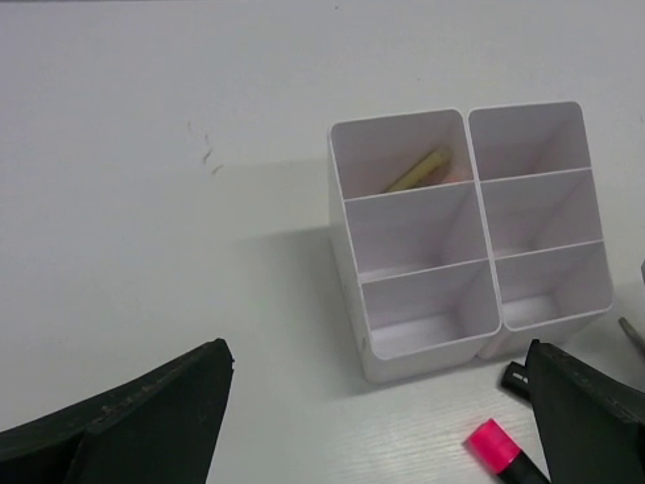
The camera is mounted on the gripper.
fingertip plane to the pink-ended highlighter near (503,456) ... 6.5 cm
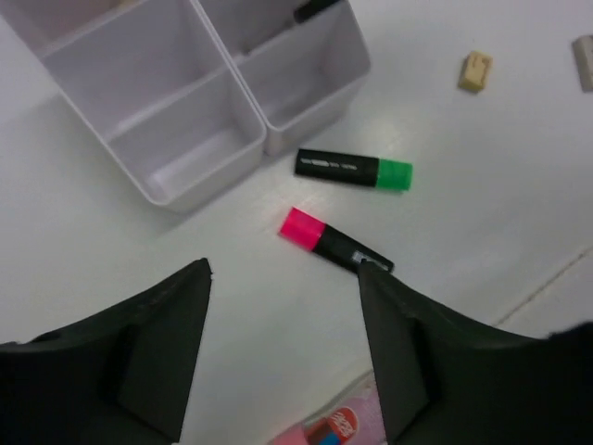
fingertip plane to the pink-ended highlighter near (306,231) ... 10.8 cm
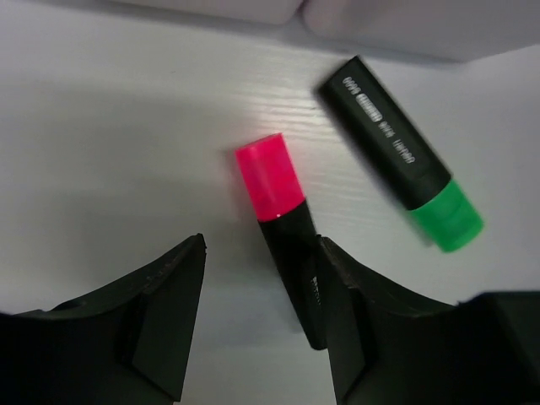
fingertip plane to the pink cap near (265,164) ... 1.8 cm
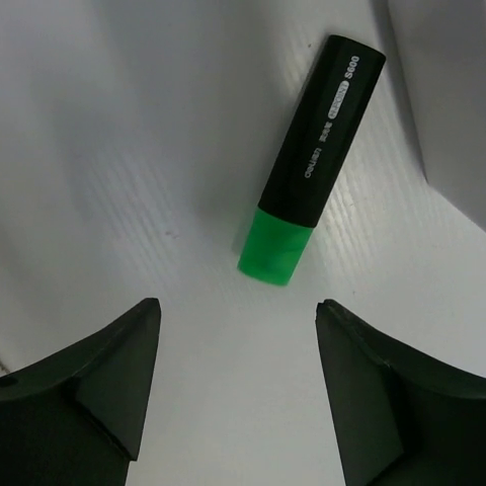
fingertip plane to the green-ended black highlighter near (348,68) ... 6.4 cm
